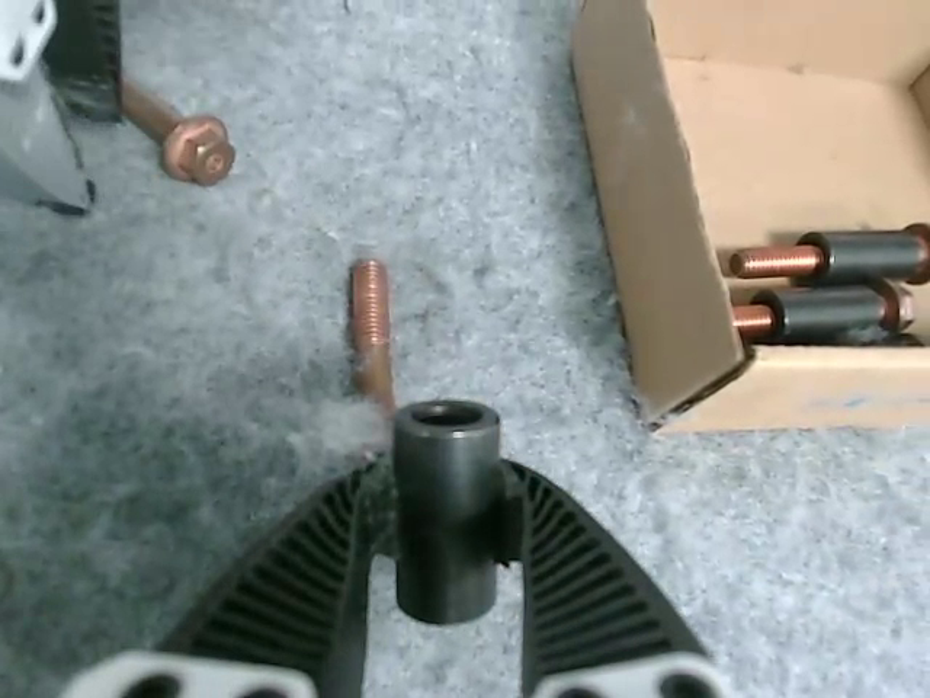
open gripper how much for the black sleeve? 0.018 m.
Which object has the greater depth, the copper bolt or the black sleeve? The copper bolt.
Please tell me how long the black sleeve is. 0.040 m.
